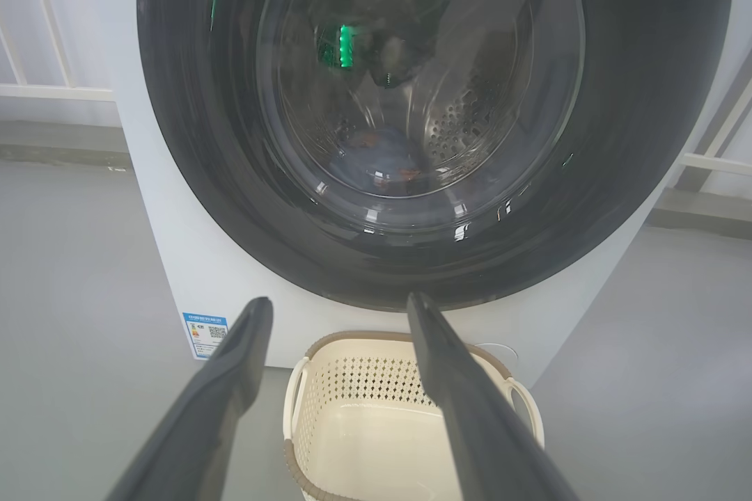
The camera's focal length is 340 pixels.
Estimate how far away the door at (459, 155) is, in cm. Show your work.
Real size ≈ 47.4 cm
Opposite edges: (173, 155), (675, 155)
Size in the image = 675 - 173 = 502 px
Distance = focal length × real size / size in the image = 340 × 47.4 / 502 = 32.1 cm
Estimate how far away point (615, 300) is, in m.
0.86
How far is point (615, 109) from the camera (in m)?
0.29
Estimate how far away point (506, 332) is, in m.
0.51
